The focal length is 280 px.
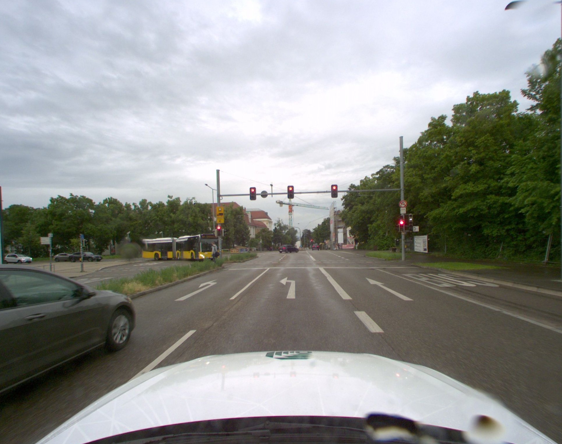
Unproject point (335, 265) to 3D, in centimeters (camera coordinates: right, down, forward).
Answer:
(372, 296, 1908)

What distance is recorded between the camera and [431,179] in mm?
27292

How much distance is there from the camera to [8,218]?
59534 mm

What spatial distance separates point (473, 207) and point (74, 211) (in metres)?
68.2

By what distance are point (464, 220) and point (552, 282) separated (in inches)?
471

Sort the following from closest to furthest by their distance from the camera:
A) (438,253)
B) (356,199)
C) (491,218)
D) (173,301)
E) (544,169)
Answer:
(173,301) < (544,169) < (491,218) < (438,253) < (356,199)

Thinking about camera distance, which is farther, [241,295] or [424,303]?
[241,295]

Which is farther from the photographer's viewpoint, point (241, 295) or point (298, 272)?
point (298, 272)

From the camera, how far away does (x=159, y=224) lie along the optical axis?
69512 millimetres

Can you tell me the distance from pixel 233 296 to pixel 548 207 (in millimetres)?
13141

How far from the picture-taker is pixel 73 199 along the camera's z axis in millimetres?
60427

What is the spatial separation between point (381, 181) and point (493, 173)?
14.6 metres

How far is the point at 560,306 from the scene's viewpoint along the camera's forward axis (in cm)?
656

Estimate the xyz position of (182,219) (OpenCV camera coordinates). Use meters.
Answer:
(-22.79, -0.49, 66.29)

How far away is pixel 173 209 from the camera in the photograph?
78919mm

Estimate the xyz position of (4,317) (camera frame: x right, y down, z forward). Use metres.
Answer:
(-2.57, 0.88, 2.61)

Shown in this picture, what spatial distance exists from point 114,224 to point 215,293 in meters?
69.0

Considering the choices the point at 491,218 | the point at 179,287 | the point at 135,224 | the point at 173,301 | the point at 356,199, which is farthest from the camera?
the point at 135,224

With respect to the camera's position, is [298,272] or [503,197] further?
[503,197]

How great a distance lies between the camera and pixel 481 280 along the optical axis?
37.3 feet

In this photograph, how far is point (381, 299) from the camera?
759cm

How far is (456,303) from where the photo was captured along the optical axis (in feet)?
23.1

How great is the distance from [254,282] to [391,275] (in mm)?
6626
